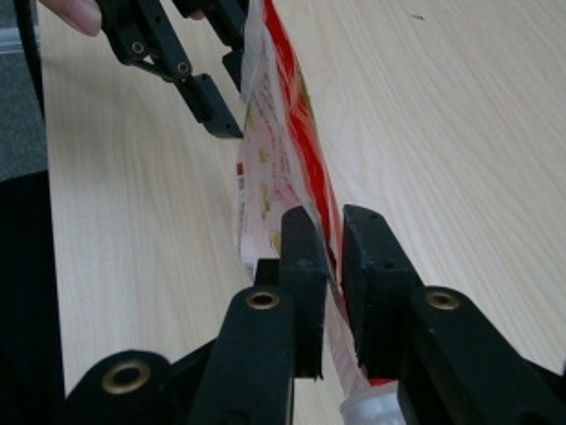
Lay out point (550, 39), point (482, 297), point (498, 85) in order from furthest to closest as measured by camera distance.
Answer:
1. point (550, 39)
2. point (498, 85)
3. point (482, 297)

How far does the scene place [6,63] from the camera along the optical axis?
108.3cm

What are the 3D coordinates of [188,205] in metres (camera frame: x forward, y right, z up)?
(0.306, -0.072, 0.006)

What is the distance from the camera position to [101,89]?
345mm

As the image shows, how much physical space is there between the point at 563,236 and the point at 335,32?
11.17 inches

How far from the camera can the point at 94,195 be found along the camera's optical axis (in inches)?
11.89

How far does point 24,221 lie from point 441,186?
1.191 ft

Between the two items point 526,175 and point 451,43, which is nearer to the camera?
point 526,175

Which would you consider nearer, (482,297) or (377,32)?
(482,297)

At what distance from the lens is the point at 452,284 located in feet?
0.98

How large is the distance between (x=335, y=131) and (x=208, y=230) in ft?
0.46

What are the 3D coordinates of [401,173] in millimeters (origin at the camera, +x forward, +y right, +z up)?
(337, 101, 33)

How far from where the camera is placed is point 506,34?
0.43 m

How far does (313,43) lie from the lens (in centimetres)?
39.4

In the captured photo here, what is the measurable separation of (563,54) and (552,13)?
0.07m

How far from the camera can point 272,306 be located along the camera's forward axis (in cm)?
7.0

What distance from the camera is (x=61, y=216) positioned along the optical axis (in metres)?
0.29
